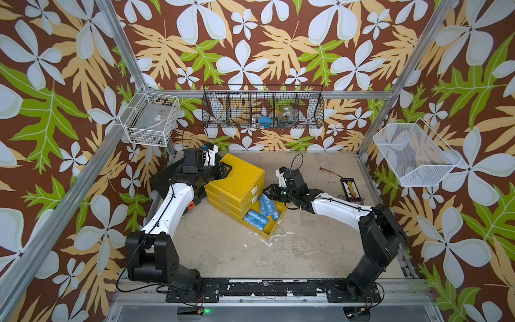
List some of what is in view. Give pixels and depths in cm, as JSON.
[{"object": "red black wire", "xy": [320, 168], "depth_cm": 114.4}, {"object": "black base rail", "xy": [298, 290], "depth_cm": 76.7}, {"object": "black wire basket", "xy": [239, 105], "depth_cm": 98.2}, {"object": "white wire basket", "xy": [148, 117], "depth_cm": 87.1}, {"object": "white mesh basket", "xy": [401, 144], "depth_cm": 91.3}, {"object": "black plastic tool case", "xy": [174, 173], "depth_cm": 62.6}]
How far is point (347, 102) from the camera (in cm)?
101.4
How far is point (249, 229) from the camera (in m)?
0.92
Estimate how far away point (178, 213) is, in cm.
51.7
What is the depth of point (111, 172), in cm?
74.7
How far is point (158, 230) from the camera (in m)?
0.45
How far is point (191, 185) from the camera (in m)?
0.58
